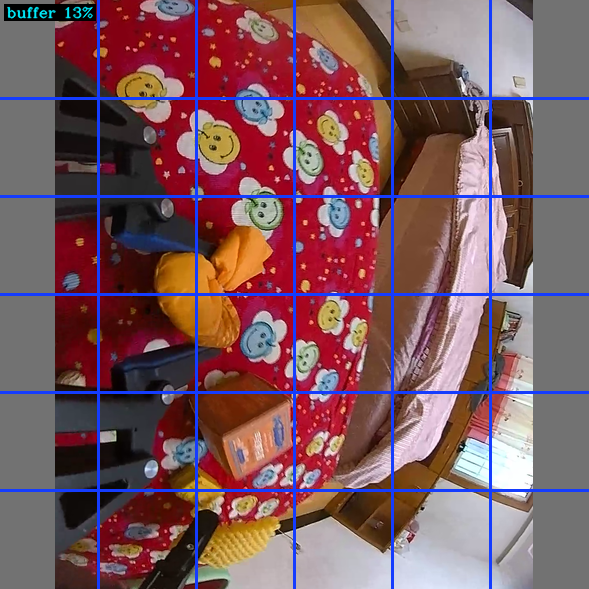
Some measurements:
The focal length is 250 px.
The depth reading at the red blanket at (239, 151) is 14 cm.
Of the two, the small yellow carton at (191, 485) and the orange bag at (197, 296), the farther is the small yellow carton.
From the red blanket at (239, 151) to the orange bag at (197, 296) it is 10 cm.
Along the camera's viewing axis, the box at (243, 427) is 12 cm out.
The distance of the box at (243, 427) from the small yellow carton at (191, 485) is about 8 cm.
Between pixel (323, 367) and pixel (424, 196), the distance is 109 cm.
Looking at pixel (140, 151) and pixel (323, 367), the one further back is pixel (323, 367).
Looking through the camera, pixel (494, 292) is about 251 cm away.
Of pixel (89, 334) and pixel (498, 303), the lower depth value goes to pixel (89, 334).
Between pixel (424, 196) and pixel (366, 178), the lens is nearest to pixel (366, 178).
